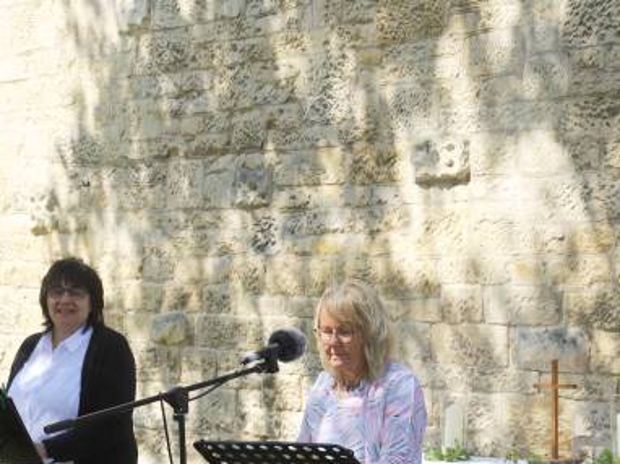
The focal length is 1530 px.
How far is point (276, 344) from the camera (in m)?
4.73
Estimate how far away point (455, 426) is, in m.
7.38
